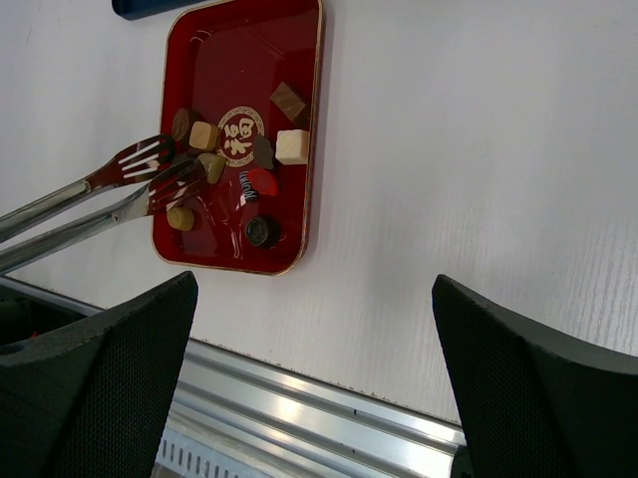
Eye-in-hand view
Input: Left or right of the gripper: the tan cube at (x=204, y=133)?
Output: That's left.
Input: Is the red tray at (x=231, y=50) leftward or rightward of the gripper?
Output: Easy: left.
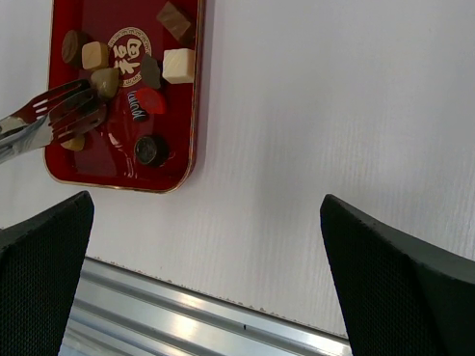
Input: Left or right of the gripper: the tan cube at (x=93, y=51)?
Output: That's left.
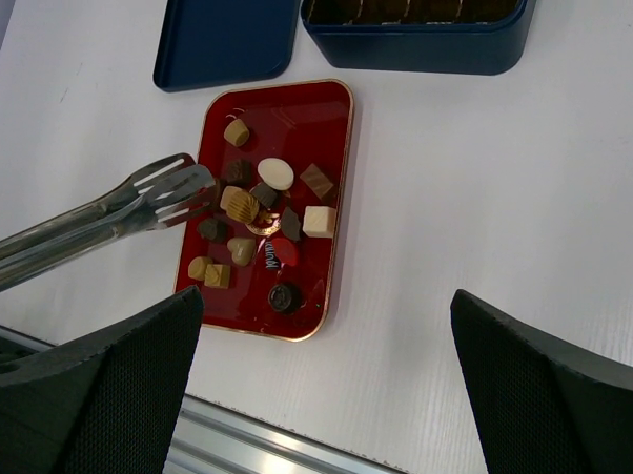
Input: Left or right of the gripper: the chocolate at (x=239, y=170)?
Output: That's left.
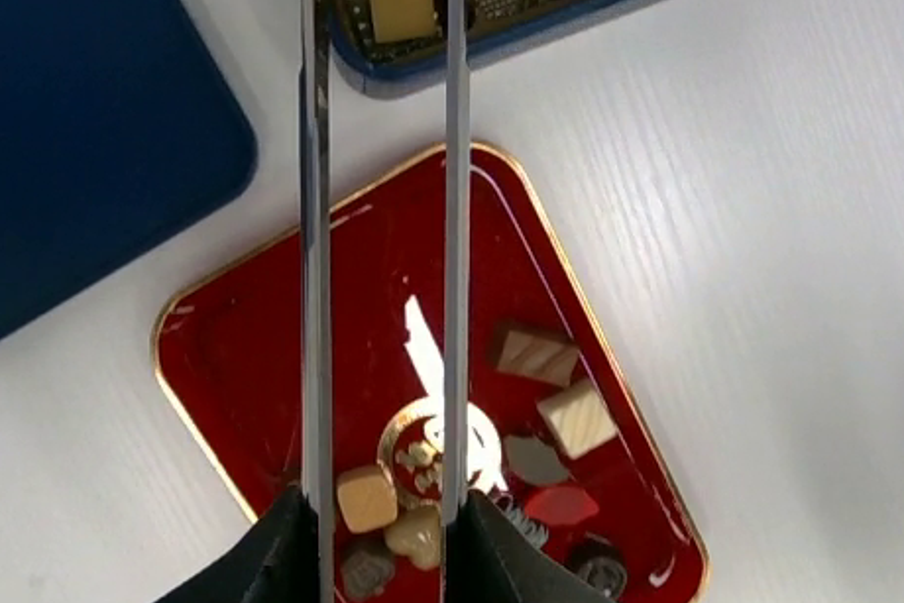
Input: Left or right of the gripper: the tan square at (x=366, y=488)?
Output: That's left.
